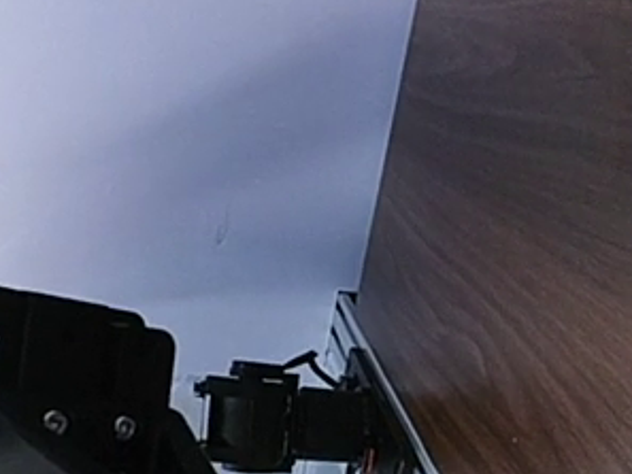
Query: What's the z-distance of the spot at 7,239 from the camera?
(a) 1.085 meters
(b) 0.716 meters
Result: (b) 0.716 meters
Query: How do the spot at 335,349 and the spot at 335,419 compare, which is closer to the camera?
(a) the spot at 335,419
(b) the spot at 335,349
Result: (a) the spot at 335,419
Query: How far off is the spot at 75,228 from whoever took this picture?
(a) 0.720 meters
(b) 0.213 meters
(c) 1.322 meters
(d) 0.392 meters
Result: (a) 0.720 meters
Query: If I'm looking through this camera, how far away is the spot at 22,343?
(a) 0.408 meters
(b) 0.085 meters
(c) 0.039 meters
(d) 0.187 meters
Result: (d) 0.187 meters
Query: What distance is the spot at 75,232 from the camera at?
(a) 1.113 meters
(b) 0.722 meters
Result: (b) 0.722 meters
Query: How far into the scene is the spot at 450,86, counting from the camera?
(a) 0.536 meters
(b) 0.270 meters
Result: (a) 0.536 meters
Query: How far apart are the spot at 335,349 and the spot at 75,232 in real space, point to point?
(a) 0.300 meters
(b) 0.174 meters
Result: (a) 0.300 meters
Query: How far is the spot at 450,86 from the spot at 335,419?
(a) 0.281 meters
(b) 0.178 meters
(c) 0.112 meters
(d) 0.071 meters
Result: (a) 0.281 meters
